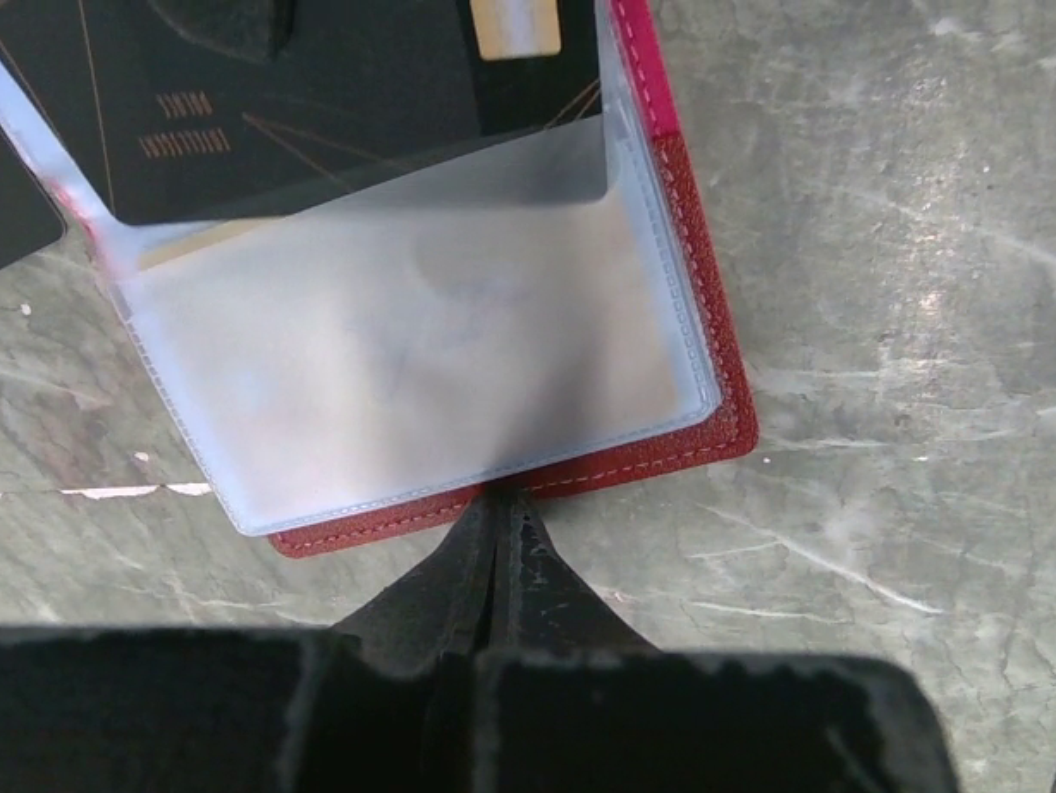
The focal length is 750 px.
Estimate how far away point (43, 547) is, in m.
0.177
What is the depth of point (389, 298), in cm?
12.0
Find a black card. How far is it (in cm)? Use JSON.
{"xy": [208, 136], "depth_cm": 10.8}
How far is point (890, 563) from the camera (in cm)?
14.7
